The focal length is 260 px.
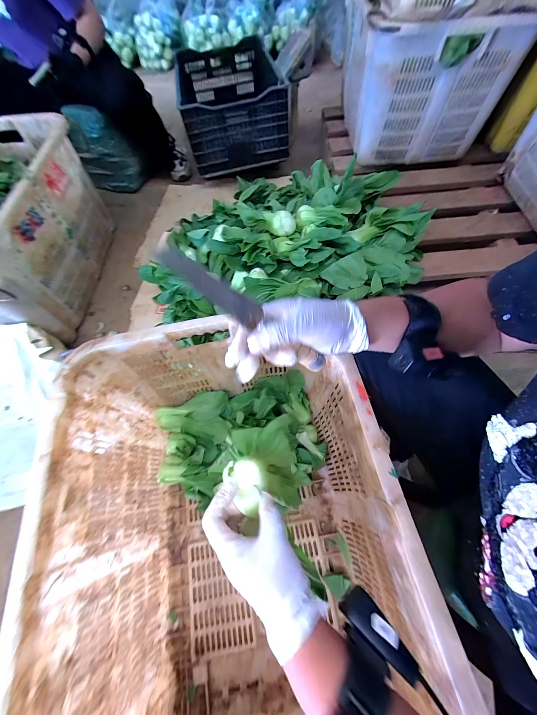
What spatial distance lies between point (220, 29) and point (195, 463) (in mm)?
2330

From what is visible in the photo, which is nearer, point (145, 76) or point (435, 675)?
point (435, 675)

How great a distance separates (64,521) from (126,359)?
253 mm

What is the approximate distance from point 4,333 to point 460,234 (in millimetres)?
1415

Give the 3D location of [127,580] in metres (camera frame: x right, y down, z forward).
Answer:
(-0.250, 0.397, 0.466)

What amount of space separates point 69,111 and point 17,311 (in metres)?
0.725

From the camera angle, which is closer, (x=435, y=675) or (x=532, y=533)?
(x=532, y=533)

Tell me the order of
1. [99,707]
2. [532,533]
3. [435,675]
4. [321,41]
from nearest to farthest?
[532,533] < [435,675] < [99,707] < [321,41]

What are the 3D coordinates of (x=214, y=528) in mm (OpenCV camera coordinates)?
(-54, 172, 263)

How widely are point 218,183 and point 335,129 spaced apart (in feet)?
1.887

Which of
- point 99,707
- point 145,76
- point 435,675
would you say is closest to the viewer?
point 435,675

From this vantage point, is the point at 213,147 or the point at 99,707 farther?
the point at 213,147

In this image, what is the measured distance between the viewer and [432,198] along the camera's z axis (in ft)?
2.890

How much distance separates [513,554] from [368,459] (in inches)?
6.70

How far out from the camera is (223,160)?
3.282 ft

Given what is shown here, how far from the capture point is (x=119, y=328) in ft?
2.852

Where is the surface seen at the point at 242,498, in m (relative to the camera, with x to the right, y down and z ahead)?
(-0.030, 0.160, 0.297)

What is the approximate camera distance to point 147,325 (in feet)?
2.722

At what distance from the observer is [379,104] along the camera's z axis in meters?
0.784

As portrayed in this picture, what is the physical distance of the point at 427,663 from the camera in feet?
0.943

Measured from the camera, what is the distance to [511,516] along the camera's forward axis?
0.200 metres

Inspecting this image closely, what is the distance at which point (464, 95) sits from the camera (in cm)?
78.3

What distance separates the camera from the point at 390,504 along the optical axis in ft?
1.043
